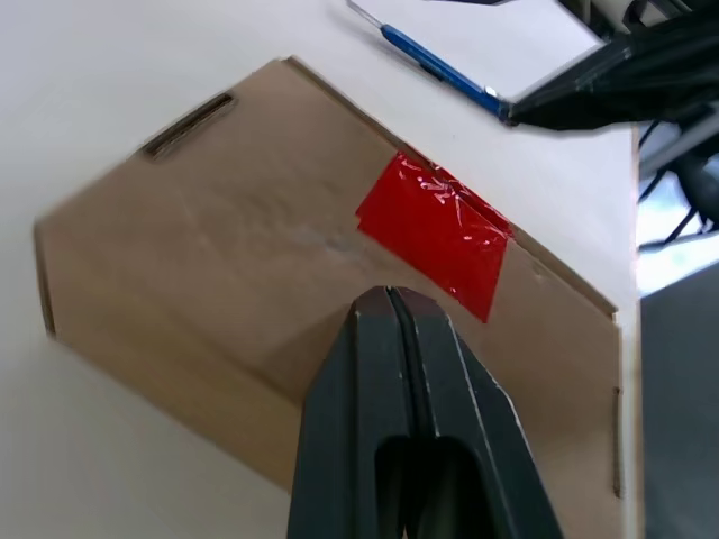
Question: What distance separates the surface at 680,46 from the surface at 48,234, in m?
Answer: Approximately 0.153 metres.

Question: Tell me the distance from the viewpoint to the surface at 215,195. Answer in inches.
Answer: I'd estimate 4.0 inches.

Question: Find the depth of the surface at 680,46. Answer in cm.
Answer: The surface at 680,46 sits about 11.2 centimetres away.

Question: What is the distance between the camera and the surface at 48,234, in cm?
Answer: That's 8.3 centimetres.

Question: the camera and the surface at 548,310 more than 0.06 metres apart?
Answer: Yep

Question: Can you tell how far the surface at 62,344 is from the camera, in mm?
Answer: Around 114 millimetres.

